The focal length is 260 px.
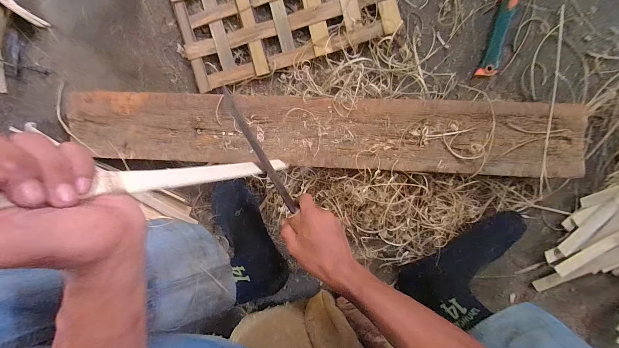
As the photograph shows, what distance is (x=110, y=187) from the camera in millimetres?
196

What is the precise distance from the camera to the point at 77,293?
17.3 cm

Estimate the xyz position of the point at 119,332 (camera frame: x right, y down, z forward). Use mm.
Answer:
(-135, 113, 188)

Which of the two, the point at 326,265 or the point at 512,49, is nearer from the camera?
the point at 326,265

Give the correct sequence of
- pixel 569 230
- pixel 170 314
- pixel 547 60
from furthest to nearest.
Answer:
pixel 569 230 > pixel 547 60 > pixel 170 314

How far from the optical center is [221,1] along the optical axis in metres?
0.44

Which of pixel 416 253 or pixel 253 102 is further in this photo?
pixel 416 253

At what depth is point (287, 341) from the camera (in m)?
0.40

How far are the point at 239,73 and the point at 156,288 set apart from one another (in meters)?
0.34

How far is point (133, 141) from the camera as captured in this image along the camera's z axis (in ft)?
1.46

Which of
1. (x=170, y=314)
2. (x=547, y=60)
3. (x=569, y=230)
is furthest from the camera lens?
(x=569, y=230)

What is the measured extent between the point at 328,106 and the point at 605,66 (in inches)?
17.17

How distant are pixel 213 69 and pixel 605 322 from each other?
841mm

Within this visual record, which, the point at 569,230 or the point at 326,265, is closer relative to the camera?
the point at 326,265

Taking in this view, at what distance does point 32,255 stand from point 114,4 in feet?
1.64

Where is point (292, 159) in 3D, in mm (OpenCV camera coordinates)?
(-27, -23, 428)

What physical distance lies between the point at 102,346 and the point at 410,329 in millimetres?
266

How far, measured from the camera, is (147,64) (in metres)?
0.47

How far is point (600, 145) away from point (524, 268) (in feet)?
0.80

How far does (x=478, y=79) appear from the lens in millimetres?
434

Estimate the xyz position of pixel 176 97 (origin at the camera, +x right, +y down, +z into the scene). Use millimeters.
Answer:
(-213, -123, 422)

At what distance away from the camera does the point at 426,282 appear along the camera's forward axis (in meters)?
0.59

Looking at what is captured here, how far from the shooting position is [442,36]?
0.42 metres
